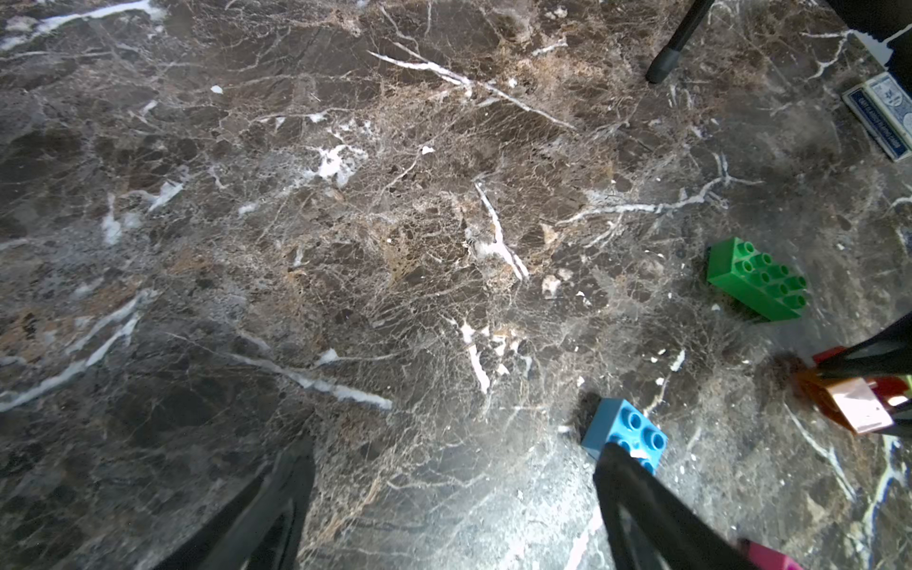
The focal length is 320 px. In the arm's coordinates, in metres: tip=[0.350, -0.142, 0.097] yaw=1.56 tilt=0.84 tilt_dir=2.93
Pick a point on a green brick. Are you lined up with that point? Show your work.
Green brick: pixel (745, 271)
Spot straight below the gripper: (415, 433)
Offset right in the image ≈ 0.231 m
Offset up in the image ≈ 0.096 m
Image right, in the arm's axes = (cos(yaw), sin(yaw)) = (cos(1.56), sin(1.56)) = (0.011, 1.000)
Image up, in the arm's axes = (-sin(yaw), cos(yaw)) = (-1.000, 0.011)
Move = offset right × image right + offset up × image up = 0.231 × (0.011, 1.000) + 0.096 × (-1.000, 0.011) = (-0.093, 0.232) m
Goal = tip + move = (0.350, -0.142) + (-0.093, 0.232) = (0.257, 0.090) m
Length of the move = √((-0.093)² + 0.232²) = 0.250 m
Lined up (within 0.02 m)? 0.250 ≥ 0.02, so no
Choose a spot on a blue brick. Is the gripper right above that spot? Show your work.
Blue brick: pixel (622, 426)
Spot straight below the gripper: (415, 433)
Offset right in the image ≈ 0.113 m
Offset up in the image ≈ 0.003 m
Image right, in the arm's axes = (cos(yaw), sin(yaw)) = (cos(1.56), sin(1.56)) = (0.011, 1.000)
Image up, in the arm's axes = (-sin(yaw), cos(yaw)) = (-1.000, 0.011)
Move = offset right × image right + offset up × image up = 0.113 × (0.011, 1.000) + 0.003 × (-1.000, 0.011) = (-0.002, 0.113) m
Goal = tip + move = (0.350, -0.142) + (-0.002, 0.113) = (0.348, -0.029) m
Length of the move = √((-0.002)² + 0.113²) = 0.113 m
Lined up (within 0.02 m)? 0.113 ≥ 0.02, so no
